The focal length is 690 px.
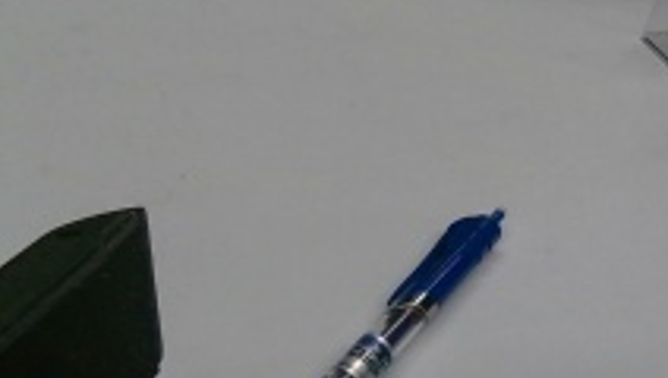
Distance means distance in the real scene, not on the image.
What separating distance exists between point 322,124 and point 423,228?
67 mm

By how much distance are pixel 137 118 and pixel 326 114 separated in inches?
2.87

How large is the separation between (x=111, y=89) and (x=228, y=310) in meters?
0.12

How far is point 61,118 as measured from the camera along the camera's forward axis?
0.898 feet

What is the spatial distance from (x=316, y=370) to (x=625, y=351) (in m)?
0.10

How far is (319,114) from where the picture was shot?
0.28 metres

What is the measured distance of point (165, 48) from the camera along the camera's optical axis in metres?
0.31

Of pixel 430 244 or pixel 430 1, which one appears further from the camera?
pixel 430 1

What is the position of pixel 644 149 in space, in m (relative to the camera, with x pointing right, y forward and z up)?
(0.133, 0.281, 0.017)

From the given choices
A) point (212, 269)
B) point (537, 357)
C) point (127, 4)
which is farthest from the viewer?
point (127, 4)

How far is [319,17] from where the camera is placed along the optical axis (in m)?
0.34

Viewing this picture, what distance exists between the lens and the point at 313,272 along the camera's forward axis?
0.729 feet

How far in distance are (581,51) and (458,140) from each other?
4.14 inches

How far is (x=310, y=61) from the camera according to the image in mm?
314

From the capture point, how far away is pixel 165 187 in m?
0.25

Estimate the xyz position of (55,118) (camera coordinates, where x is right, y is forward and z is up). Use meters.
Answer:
(-0.104, 0.273, 0.026)

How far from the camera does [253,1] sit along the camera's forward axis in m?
0.35

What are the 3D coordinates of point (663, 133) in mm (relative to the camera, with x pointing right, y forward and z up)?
(146, 290, 25)

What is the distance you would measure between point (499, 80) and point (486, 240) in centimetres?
11.5

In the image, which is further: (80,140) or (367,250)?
(80,140)

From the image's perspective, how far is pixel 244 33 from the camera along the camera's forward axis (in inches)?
12.91

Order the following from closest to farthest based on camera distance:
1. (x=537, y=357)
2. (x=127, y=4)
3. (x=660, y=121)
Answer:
1. (x=537, y=357)
2. (x=660, y=121)
3. (x=127, y=4)

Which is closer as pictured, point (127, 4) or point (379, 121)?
point (379, 121)
